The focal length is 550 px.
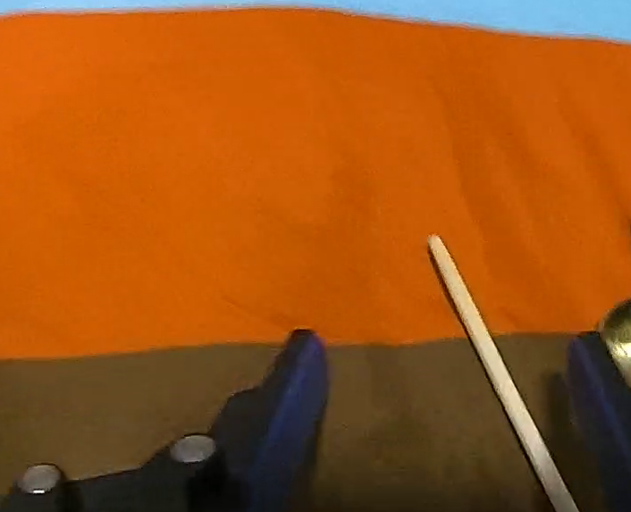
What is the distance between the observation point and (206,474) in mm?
81

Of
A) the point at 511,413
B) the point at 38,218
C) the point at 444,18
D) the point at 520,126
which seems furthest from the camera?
the point at 444,18

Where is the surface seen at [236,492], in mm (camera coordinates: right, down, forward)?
(-14, 36, 80)

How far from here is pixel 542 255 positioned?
6.32 inches

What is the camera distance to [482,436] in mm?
126

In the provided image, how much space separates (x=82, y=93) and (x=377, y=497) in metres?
0.16

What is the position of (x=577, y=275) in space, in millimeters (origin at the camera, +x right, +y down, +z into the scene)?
(80, 7, 157)

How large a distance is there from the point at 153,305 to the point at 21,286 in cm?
4.3

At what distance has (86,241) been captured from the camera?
0.15 m

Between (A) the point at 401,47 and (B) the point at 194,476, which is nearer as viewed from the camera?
(B) the point at 194,476

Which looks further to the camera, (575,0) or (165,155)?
(575,0)

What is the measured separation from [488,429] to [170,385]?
7.9cm

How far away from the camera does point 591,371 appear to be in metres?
0.10

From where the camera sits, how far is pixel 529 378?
13.6cm

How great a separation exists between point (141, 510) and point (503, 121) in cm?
17.8

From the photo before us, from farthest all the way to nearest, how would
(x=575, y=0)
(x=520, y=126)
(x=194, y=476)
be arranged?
1. (x=575, y=0)
2. (x=520, y=126)
3. (x=194, y=476)

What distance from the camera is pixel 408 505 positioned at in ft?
0.38

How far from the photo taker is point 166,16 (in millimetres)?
212

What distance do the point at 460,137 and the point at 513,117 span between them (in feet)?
0.09

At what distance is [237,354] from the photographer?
0.455ft

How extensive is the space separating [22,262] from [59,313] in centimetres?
2.2

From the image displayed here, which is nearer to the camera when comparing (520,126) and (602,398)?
(602,398)

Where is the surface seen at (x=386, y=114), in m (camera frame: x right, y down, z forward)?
(0.024, -0.050, 0.189)
